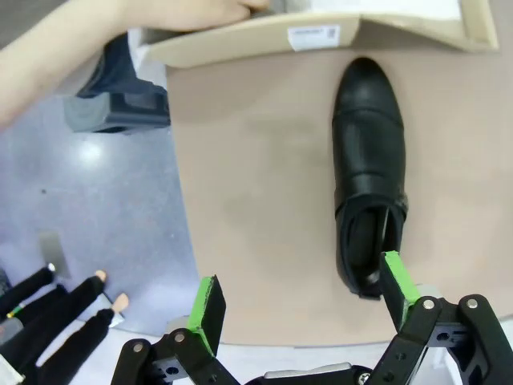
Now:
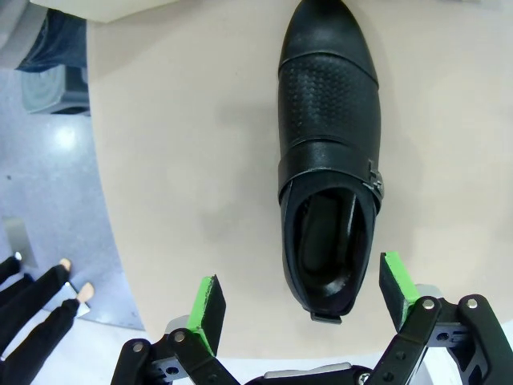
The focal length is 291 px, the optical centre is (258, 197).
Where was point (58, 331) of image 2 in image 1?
[93, 339]
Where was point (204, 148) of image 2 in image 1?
[273, 175]
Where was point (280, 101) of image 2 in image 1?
[335, 143]
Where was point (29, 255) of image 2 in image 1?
[62, 266]
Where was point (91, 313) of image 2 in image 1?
[125, 322]
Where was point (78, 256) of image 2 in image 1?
[114, 268]
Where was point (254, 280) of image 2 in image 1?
[309, 277]
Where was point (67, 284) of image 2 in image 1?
[102, 295]
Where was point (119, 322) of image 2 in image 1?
[152, 331]
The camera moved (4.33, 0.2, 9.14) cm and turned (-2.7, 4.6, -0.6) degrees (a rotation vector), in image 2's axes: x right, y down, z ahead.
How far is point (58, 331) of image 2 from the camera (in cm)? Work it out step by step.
Same point in image 1: (93, 339)
Lens distortion: too large to triangulate
Estimated depth ~ 122.5 cm
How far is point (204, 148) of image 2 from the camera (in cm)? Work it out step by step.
Same point in image 1: (273, 175)
Lens distortion: small
Without the rotation = (273, 175) rotated by (2.7, -4.6, 0.6) degrees = (250, 161)
Disparity in x = 250 - 204 = 46 px
Pixels from centre = 250 - 258 = -8 px
Depth = (focal length * move right - pixels from centre * move ahead) / disparity = (291 * 4.33 - (-8) * 9.14) / 46 = (1260.03 - (-73.12)) / 46 = 1333.15 / 46 = 29.0 cm
